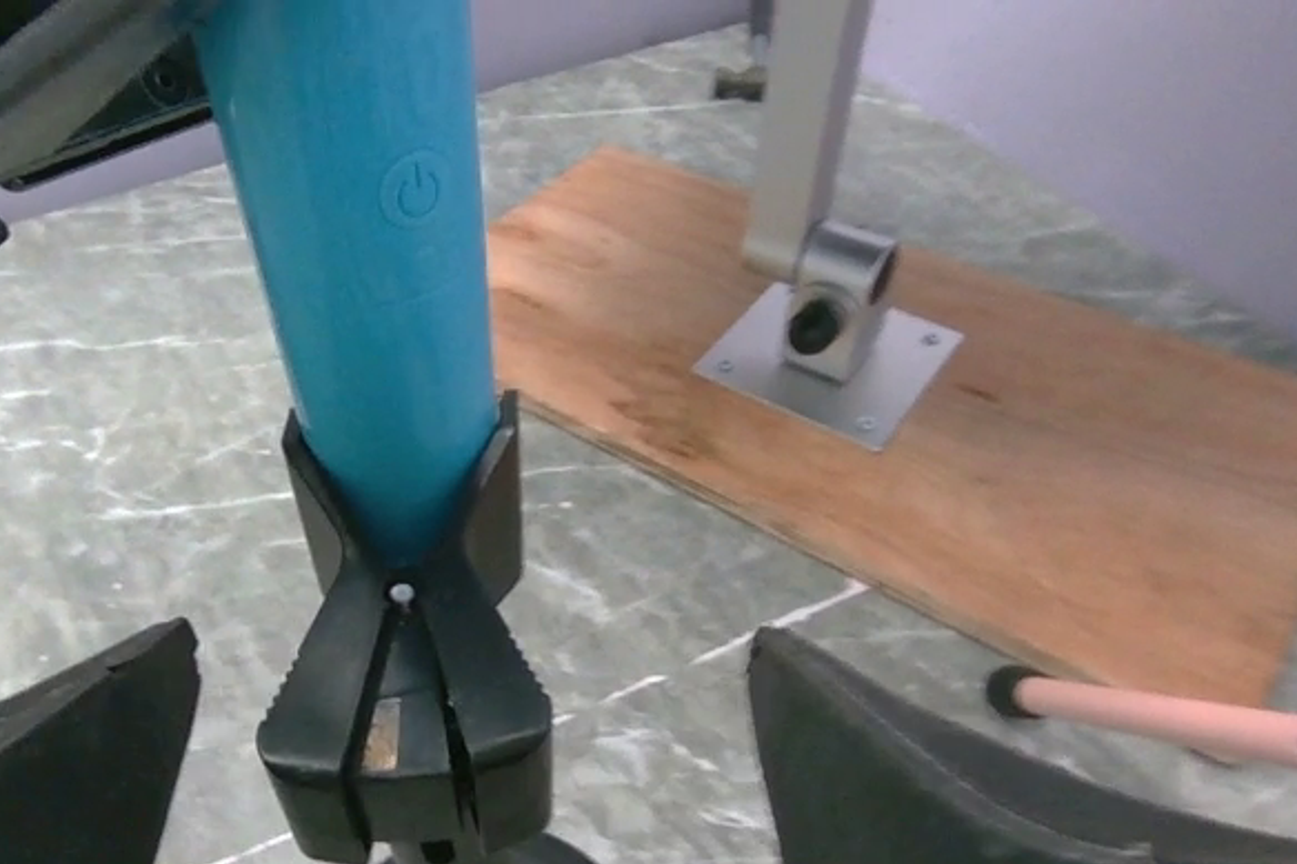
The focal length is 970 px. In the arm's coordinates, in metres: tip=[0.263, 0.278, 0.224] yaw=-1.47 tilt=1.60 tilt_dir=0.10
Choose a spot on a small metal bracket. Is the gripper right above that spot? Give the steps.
Small metal bracket: pixel (831, 334)
Spot straight below the gripper: (468, 649)
Offset right in the image ~ 0.142 m
Offset up in the image ~ 0.273 m
Image right, in the arm's axes = (cos(yaw), sin(yaw)) = (cos(-1.47), sin(-1.47)) = (0.101, -0.995)
Image up, in the arm's axes = (-sin(yaw), cos(yaw)) = (0.995, 0.101)
Move = offset right * image right + offset up * image up = 0.142 * (0.101, -0.995) + 0.273 * (0.995, 0.101) = (0.286, -0.114) m
Goal = tip + move = (0.263, 0.278) + (0.286, -0.114) = (0.549, 0.164) m
Distance to move = sqrt(0.286**2 + (-0.114)**2) = 0.308 m
Lined up (within 0.02 m)? 0.308 >= 0.02, so no
